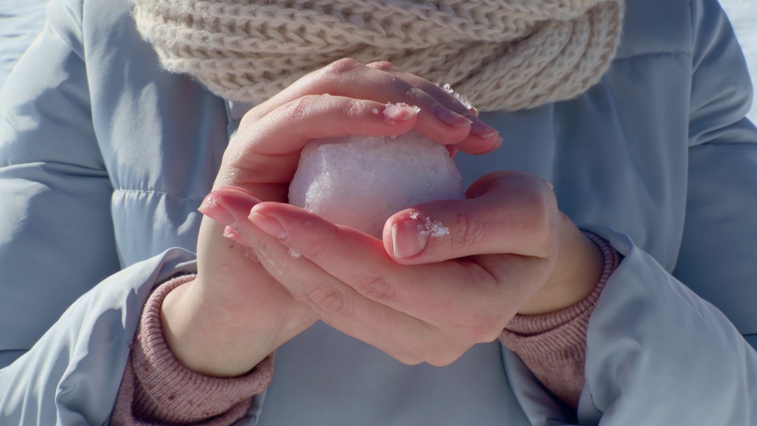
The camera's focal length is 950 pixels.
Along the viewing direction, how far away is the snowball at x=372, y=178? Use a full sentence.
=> The distance from the camera to the snowball at x=372, y=178 comes out to 37.7 centimetres.
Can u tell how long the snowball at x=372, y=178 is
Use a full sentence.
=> From one end to the other, the snowball at x=372, y=178 is roughly 6.8 centimetres.
